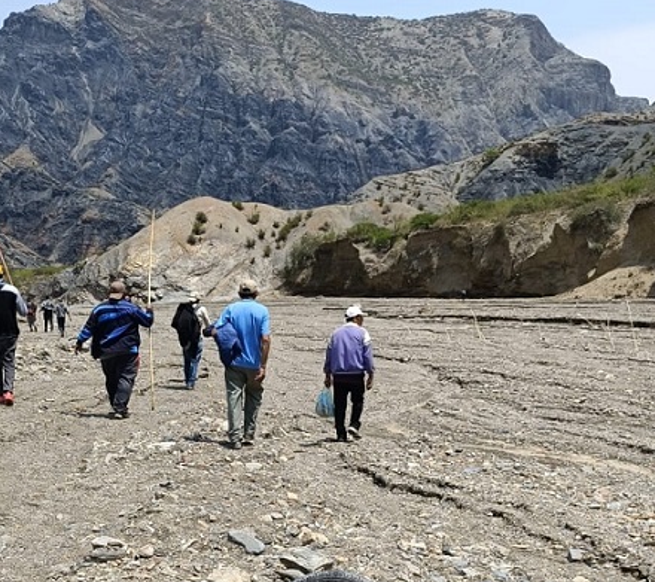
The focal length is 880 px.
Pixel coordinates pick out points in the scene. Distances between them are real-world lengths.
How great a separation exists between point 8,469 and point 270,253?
56134mm

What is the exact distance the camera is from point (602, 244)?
137 feet

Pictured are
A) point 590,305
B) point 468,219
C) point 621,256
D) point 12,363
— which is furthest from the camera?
point 468,219

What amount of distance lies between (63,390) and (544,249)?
110ft

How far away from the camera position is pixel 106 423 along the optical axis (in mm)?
11871

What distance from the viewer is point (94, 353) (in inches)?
476

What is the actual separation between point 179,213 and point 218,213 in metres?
3.07

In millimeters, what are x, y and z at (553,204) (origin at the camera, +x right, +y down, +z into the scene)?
(11879, -4520, 47522)

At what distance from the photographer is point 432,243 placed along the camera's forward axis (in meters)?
51.1

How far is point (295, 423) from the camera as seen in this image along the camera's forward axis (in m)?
12.7

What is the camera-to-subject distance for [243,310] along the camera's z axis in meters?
10.3

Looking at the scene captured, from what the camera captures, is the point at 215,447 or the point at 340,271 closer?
the point at 215,447

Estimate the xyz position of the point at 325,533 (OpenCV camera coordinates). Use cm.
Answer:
(-2, 208, 740)

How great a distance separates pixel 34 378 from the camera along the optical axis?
16.6 metres

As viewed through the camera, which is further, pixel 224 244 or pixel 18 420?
pixel 224 244

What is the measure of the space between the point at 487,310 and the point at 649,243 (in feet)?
27.6

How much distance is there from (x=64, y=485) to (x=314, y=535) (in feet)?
9.31

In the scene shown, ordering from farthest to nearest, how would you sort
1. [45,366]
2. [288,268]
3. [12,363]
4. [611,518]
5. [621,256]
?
1. [288,268]
2. [621,256]
3. [45,366]
4. [12,363]
5. [611,518]

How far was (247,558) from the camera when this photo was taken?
6582 mm

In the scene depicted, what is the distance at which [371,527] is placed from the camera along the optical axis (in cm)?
767

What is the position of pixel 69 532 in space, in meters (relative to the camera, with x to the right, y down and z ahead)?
(-2.14, 2.00, 7.04)

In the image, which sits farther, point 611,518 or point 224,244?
point 224,244

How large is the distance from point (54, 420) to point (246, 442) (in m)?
3.06
